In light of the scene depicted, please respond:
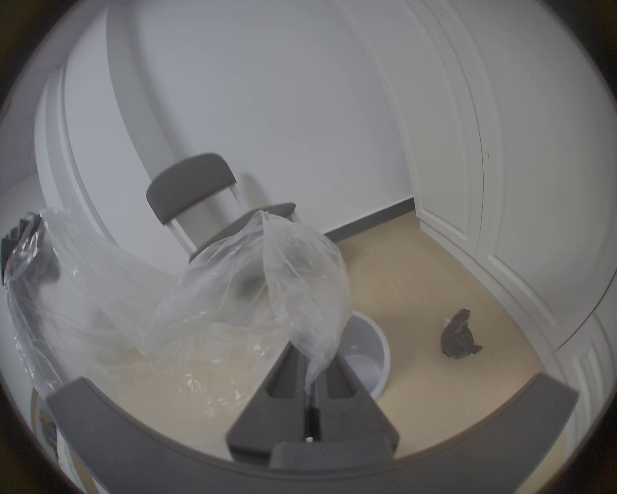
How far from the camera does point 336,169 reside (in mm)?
832

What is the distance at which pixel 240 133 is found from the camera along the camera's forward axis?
28.19 inches

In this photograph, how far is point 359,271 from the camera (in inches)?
30.13

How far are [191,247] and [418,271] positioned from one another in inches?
40.02

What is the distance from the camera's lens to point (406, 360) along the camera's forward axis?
0.381 meters

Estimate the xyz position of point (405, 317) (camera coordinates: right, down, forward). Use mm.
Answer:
(327, 238, 489)

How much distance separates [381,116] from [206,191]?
93.5 centimetres

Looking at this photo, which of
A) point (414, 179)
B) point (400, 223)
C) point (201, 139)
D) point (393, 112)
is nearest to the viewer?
point (393, 112)

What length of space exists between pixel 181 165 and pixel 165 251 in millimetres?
478

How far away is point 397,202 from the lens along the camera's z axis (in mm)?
925

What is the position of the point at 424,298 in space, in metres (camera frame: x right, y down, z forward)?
(0.413, 0.183, 0.505)

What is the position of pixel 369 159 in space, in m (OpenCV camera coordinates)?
(0.329, -0.475, 0.801)

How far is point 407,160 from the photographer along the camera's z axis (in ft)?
1.984

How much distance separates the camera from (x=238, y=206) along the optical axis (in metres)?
0.905

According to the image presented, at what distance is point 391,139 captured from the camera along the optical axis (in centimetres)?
74.3

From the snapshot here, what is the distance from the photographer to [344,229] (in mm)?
1005

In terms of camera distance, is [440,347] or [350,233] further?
[350,233]

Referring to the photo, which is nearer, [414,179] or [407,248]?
[414,179]

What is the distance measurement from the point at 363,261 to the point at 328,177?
479mm

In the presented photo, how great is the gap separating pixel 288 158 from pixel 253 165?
18.8 centimetres

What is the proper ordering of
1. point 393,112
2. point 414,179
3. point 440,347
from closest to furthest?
point 440,347
point 393,112
point 414,179

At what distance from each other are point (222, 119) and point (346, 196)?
0.798 metres

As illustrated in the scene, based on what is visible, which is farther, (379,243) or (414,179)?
(379,243)
